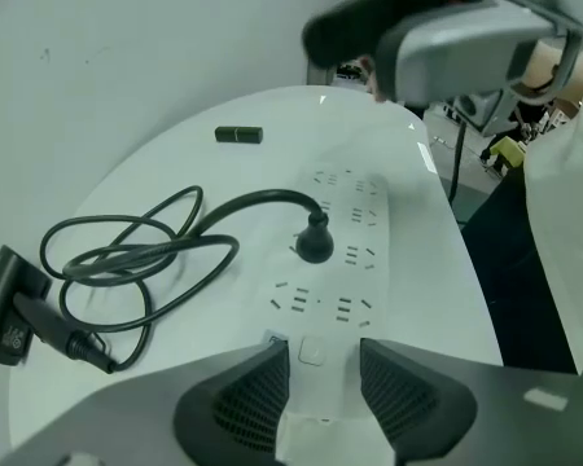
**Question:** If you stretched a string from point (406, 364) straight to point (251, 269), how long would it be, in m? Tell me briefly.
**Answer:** Straight-line distance, point (406, 364) to point (251, 269): 0.132 m.

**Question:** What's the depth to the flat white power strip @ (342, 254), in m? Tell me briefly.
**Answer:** In camera coordinates, the flat white power strip @ (342, 254) has a depth of 0.142 m.

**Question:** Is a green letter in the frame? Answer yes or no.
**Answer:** No

